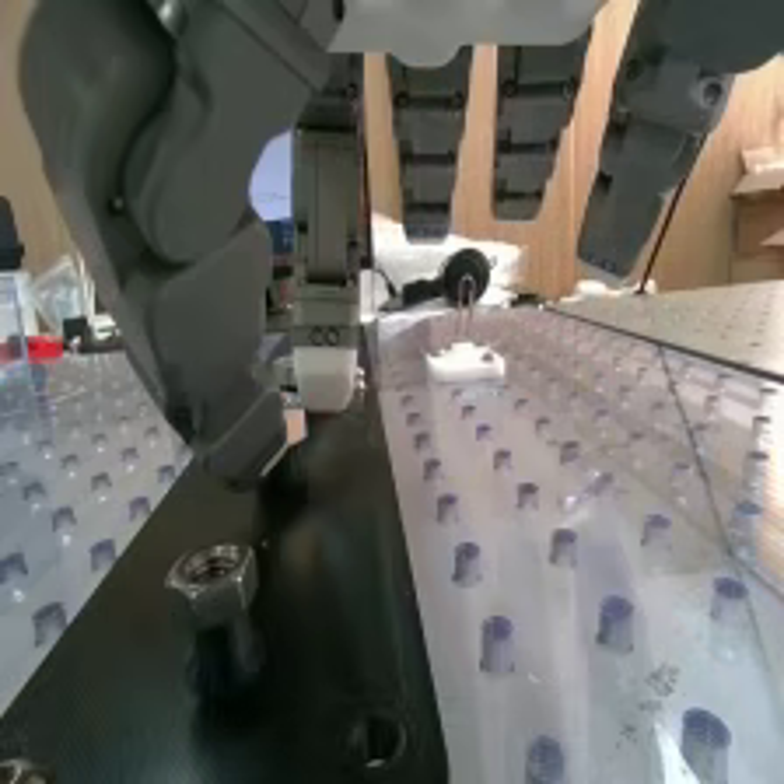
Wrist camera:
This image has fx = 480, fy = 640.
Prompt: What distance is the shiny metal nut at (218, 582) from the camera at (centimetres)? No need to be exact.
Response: 8

